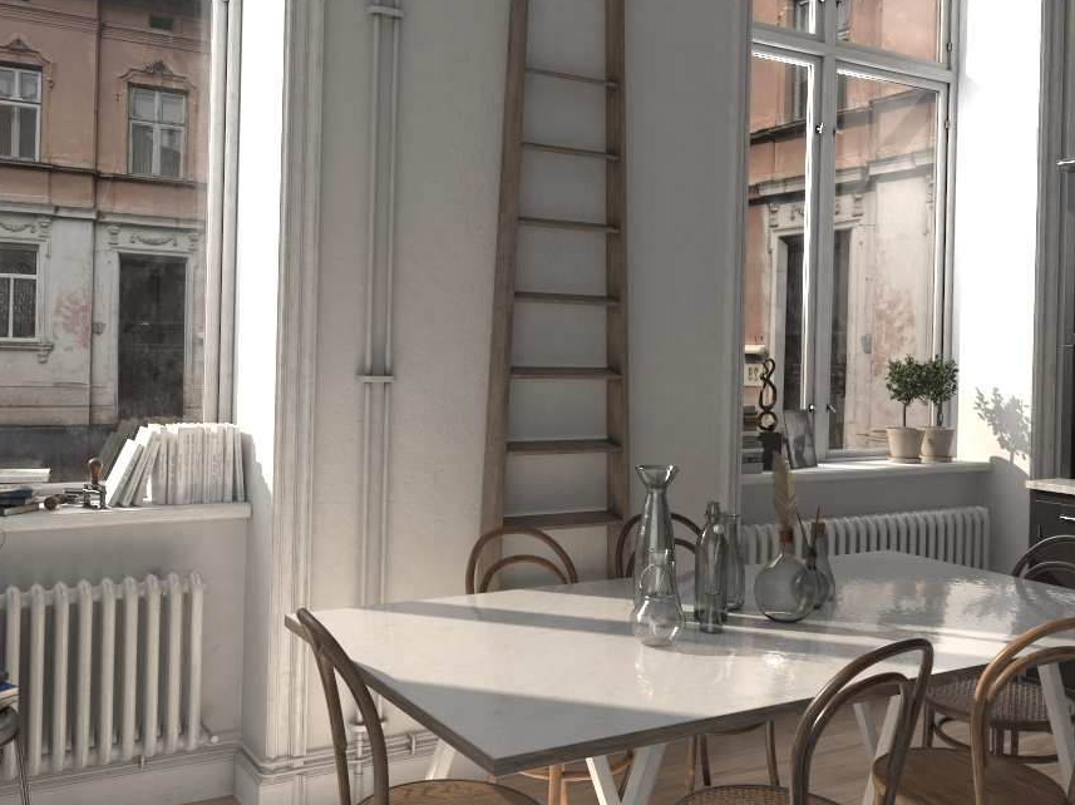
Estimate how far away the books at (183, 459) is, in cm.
358.4
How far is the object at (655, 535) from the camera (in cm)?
290.8
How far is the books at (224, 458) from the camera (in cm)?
365.4
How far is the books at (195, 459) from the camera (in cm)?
362.4
